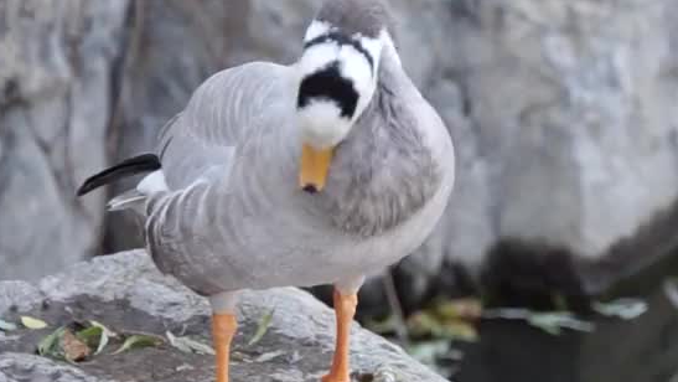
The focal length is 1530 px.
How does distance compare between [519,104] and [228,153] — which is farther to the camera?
[519,104]

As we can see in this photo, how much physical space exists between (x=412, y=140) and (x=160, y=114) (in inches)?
138

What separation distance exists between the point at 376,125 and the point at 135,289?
1174 mm

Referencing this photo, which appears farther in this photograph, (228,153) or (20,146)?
(20,146)

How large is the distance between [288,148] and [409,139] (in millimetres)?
235

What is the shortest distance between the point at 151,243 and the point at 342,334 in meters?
0.47

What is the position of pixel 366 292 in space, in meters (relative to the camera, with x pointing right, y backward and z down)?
(0.11, -6.43, 0.43)

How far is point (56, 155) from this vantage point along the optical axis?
5839mm

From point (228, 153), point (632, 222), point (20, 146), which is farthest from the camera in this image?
point (632, 222)

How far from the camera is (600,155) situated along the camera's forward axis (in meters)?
6.68

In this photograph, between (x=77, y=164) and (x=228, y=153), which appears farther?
(x=77, y=164)

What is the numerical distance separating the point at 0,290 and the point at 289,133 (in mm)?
1159

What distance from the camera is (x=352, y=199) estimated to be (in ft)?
9.49

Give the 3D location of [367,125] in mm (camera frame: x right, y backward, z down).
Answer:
(54, -2907, -123)

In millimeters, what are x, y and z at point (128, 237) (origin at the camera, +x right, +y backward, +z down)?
(-869, -6311, 192)

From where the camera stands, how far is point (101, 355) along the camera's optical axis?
352 cm

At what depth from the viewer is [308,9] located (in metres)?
6.33

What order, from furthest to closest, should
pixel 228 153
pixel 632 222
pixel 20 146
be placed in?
pixel 632 222 > pixel 20 146 > pixel 228 153

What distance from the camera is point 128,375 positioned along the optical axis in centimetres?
346

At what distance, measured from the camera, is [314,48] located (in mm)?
2775

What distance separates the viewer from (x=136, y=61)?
6.31 m

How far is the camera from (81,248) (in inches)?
238

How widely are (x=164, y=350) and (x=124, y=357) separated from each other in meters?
0.11
